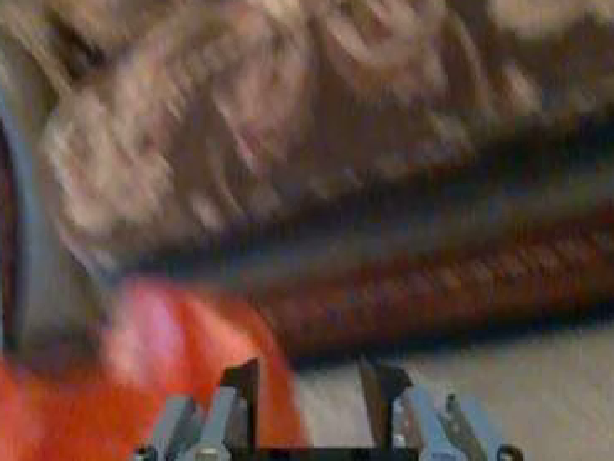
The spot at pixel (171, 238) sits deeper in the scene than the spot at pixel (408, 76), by 0.146 m.
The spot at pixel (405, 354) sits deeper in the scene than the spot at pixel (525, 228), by 0.151 m.
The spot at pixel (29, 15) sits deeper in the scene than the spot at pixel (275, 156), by 0.210 m.
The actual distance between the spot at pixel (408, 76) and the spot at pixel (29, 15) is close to 0.653 m.
